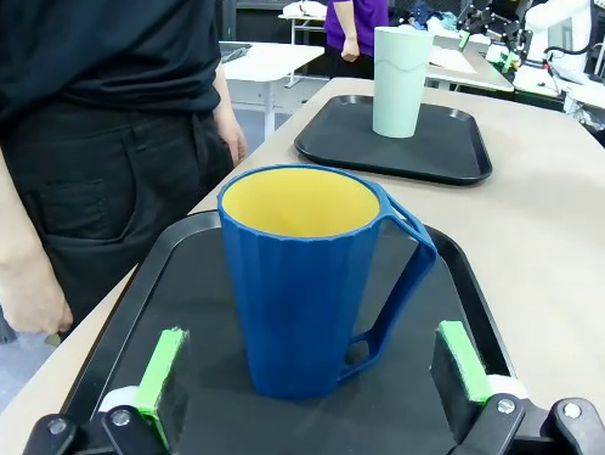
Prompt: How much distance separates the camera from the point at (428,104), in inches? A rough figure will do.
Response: 33 in.

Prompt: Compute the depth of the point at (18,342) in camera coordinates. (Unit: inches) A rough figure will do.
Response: 50 in.

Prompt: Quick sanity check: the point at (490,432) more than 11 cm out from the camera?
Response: Nope.

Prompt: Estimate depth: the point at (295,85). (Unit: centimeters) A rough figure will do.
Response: 478 cm.

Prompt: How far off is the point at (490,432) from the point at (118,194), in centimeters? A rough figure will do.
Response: 42 cm.

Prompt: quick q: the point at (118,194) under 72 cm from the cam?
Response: Yep.

